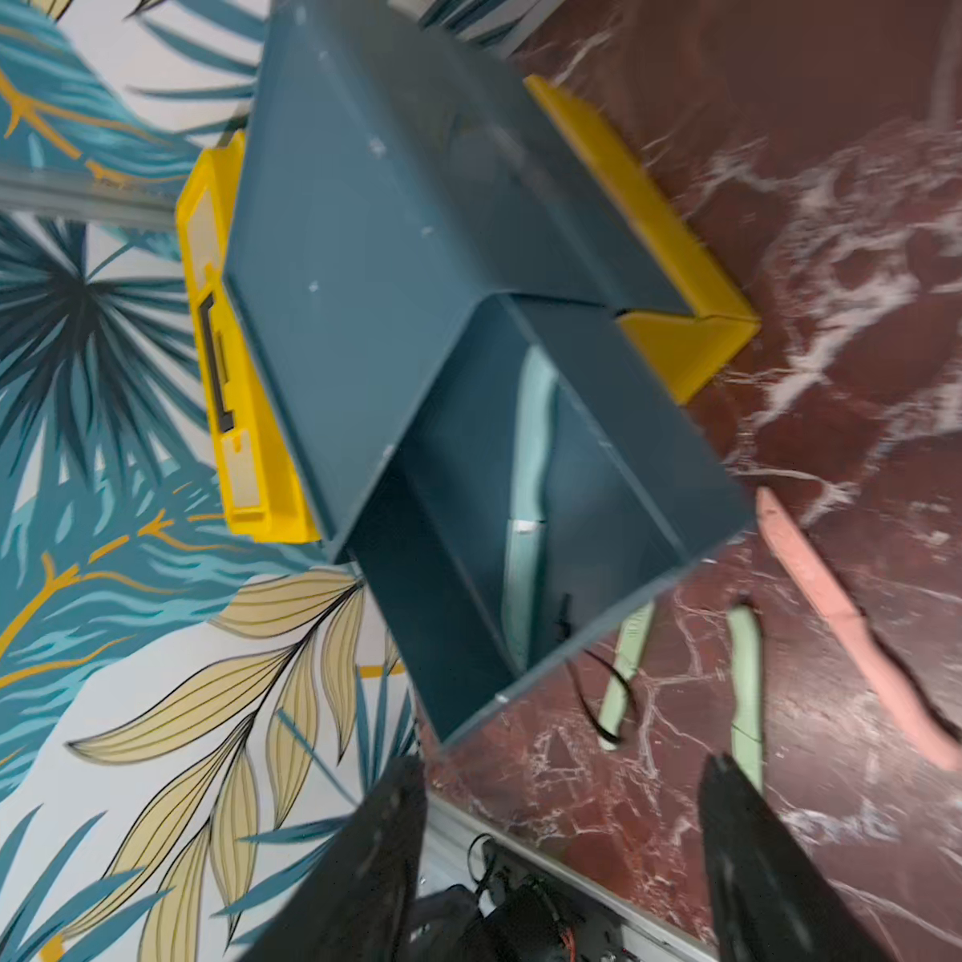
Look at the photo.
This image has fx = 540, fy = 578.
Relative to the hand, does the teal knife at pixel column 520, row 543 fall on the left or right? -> left
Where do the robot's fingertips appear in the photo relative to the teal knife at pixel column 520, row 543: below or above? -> below
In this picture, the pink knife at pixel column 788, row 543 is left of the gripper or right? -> right
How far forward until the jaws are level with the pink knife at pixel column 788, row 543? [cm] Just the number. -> 22.6
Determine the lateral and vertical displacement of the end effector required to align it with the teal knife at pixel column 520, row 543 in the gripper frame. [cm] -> left: 2.2, down: 6.9
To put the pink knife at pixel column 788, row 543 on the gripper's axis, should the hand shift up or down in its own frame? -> down
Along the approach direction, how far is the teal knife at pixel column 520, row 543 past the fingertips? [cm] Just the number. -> 17.4
